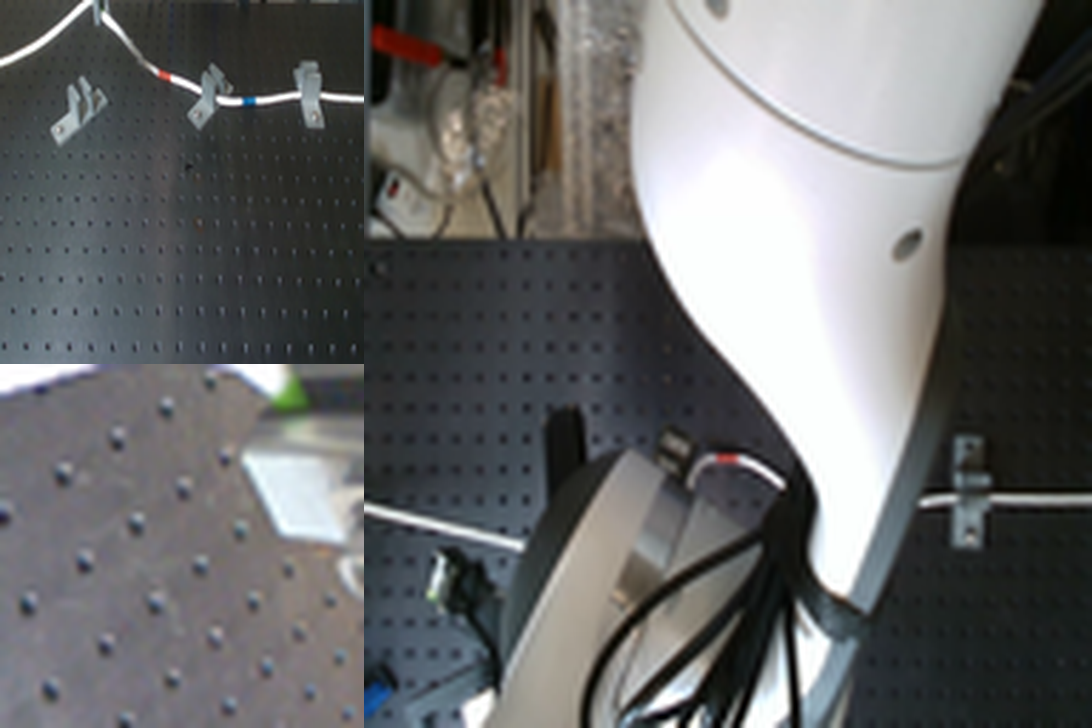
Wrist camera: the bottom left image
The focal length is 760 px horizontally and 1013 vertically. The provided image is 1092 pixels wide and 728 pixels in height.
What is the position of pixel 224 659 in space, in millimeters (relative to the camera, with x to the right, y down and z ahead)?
(18, 35, 311)

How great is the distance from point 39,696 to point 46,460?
5.9 cm

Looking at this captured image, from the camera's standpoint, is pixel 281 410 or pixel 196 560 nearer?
pixel 281 410

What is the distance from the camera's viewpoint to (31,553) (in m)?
0.245

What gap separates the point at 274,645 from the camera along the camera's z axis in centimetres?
33.2

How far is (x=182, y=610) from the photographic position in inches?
11.51

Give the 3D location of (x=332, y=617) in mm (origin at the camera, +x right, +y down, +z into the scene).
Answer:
(72, 26, 360)

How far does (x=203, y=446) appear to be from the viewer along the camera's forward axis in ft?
0.968

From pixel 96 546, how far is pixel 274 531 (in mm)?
94

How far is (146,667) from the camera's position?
0.282 meters

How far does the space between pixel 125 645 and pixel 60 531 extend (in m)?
0.043

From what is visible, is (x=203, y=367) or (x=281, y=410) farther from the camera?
(x=203, y=367)

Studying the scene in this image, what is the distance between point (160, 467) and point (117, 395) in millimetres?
28

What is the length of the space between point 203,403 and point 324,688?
0.425 ft

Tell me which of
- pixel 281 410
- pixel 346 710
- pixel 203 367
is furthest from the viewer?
pixel 346 710

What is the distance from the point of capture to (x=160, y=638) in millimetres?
286

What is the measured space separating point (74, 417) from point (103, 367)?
18 mm

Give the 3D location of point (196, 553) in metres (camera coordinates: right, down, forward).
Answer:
(0.005, 0.002, 0.296)

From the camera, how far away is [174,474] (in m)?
0.285

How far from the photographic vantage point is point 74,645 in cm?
26.0

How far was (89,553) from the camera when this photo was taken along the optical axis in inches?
10.30

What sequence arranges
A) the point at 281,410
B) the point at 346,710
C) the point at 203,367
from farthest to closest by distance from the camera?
the point at 346,710 > the point at 203,367 > the point at 281,410
